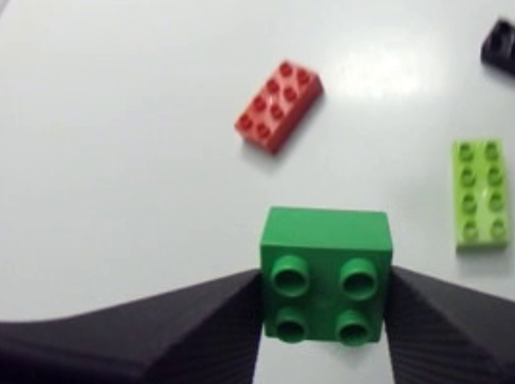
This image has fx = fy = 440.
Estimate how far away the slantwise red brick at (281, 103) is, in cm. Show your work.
Actual size: about 6.6 cm
Edges: (251, 144), (307, 69)
Apparent size = sqrt((307 - 251)^2 + (144 - 69)^2) = 94 px
Depth = focal length * actual size / apparent size = 440 * 6.6 / 94 = 30.9 cm
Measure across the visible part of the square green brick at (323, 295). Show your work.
Actual size: about 3.4 cm
Edges: (321, 341), (327, 211)
Apparent size = sqrt((327 - 321)^2 + (341 - 211)^2) = 130 px
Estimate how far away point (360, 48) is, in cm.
32.5
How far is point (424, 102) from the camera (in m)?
0.293
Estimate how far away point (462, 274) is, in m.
0.240
